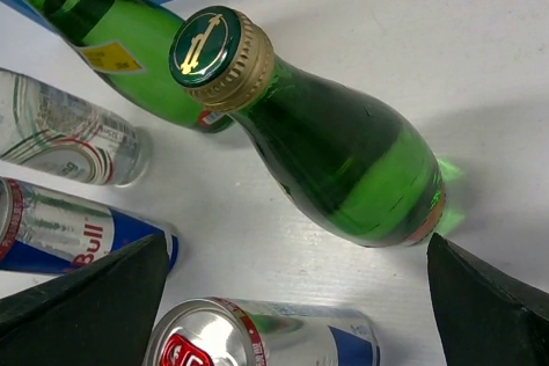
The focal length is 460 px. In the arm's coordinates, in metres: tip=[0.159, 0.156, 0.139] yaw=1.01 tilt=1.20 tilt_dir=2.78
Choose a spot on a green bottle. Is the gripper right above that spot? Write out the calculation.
Green bottle: at (354, 166)
Where the gripper would land: (412, 280)
Error right in the picture ≈ 0.013 m (measured parallel to the ground, though from here the point appears left of the landing spot)
Error up in the picture ≈ 0.034 m
Picture right, in the arm's axes = (cos(yaw), sin(yaw)) = (cos(1.01), sin(1.01)) = (0.532, 0.847)
Picture up, in the arm's axes = (-sin(yaw), cos(yaw)) = (-0.847, 0.532)
Move = error right × picture right + error up × picture up = 0.013 × (0.532, 0.847) + 0.034 × (-0.847, 0.532) = (-0.022, 0.029) m
New position = tip + move = (0.159, 0.156) + (-0.022, 0.029) = (0.137, 0.185) m
Distance to move = √((-0.022)² + 0.029²) = 0.036 m
Lined up (within 0.02 m)? 0.036 ≥ 0.02, so no
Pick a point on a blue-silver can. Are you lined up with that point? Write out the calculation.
Blue-silver can: at (17, 226)
Where the gripper would land: (412, 280)
Error right in the picture ≈ -0.180 m
Error up in the picture ≈ 0.025 m
Picture right, in the arm's axes = (cos(yaw), sin(yaw)) = (cos(1.01), sin(1.01)) = (0.532, 0.847)
Picture up, in the arm's axes = (-sin(yaw), cos(yaw)) = (-0.847, 0.532)
Move = error right × picture right + error up × picture up = -0.180 × (0.532, 0.847) + 0.025 × (-0.847, 0.532) = (-0.117, -0.139) m
New position = tip + move = (0.159, 0.156) + (-0.117, -0.139) = (0.042, 0.017) m
Distance to move = √((-0.117)² + (-0.139)²) = 0.182 m
Lined up (within 0.02 m)? 0.182 ≥ 0.02, so no
